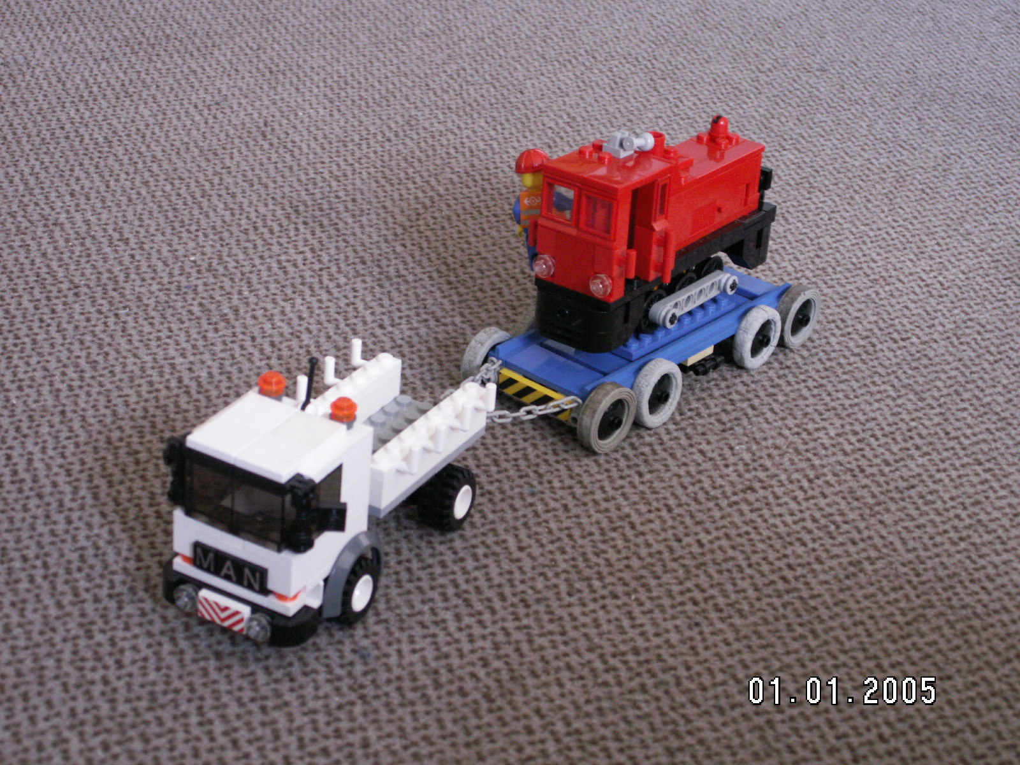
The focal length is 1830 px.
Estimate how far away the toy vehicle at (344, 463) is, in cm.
54.5
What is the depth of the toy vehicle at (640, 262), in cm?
65.5
